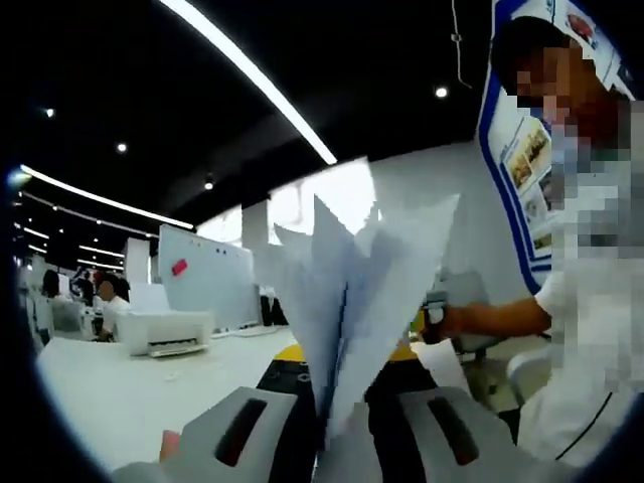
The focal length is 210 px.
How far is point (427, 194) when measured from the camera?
8.131ft

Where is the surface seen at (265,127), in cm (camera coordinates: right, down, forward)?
(-92.0, -140.9, 220.7)

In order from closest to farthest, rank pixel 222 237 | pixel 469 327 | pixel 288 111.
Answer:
pixel 469 327 → pixel 288 111 → pixel 222 237

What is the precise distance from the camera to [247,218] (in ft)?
11.595

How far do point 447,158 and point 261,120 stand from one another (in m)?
2.436

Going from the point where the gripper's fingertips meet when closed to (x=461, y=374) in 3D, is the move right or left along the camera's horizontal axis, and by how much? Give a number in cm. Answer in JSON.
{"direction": "right", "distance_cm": 20.8}

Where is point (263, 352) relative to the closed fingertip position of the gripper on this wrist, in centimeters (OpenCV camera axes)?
(-26.3, 32.9, 50.1)

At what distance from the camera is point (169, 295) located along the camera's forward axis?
2.722 feet

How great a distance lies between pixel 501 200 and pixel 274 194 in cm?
343.2

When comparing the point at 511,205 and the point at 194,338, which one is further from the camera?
the point at 511,205

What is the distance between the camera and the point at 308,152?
2824 mm

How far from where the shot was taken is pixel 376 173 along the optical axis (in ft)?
9.182

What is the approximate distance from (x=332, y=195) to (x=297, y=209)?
0.591 m

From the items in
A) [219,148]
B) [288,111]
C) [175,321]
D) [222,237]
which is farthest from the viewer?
[222,237]

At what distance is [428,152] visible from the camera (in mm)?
2583

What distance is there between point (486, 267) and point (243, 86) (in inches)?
130.03

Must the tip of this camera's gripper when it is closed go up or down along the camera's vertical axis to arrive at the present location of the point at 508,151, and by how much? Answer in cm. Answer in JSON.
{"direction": "up", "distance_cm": 100.9}

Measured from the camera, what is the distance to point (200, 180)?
2.816 m

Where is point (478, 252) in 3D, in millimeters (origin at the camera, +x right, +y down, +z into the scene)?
(1604, 111, 2093)

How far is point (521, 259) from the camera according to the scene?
1.735 meters

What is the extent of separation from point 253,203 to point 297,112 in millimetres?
2214

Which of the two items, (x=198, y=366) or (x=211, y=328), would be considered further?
(x=211, y=328)

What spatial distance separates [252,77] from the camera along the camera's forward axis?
1238mm

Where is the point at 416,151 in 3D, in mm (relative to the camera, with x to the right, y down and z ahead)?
(1061, -1276, 2652)

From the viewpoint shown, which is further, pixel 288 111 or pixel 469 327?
pixel 288 111

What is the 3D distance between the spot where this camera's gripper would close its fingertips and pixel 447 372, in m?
0.316

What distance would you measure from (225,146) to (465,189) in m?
3.168
